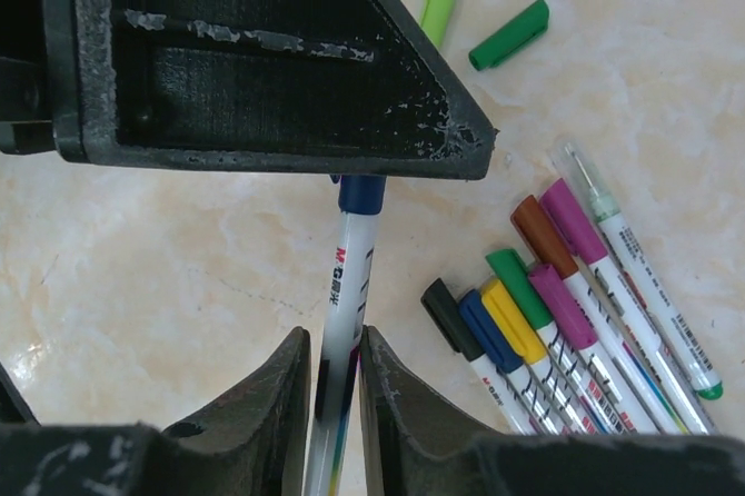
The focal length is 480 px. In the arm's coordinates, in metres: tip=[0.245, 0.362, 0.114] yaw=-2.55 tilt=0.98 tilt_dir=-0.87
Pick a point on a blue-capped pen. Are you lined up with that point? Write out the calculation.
Blue-capped pen: at (474, 311)
Spot straight below the gripper: (335, 336)
Error right in the picture ~ 0.052 m
Error up in the picture ~ 0.009 m
Picture right, in the arm's axes = (cos(yaw), sin(yaw)) = (cos(-2.55), sin(-2.55)) = (-0.830, -0.558)
Picture up, in the arm's axes = (-sin(yaw), cos(yaw)) = (0.558, -0.830)
Move = error right * picture right + error up * picture up = 0.052 * (-0.830, -0.558) + 0.009 * (0.558, -0.830) = (-0.038, -0.036) m
Target = tip + move = (0.245, 0.362) + (-0.038, -0.036) = (0.207, 0.326) m
Distance to move = sqrt((-0.038)**2 + (-0.036)**2) = 0.052 m
Lined up (within 0.02 m)? 0.052 >= 0.02, so no
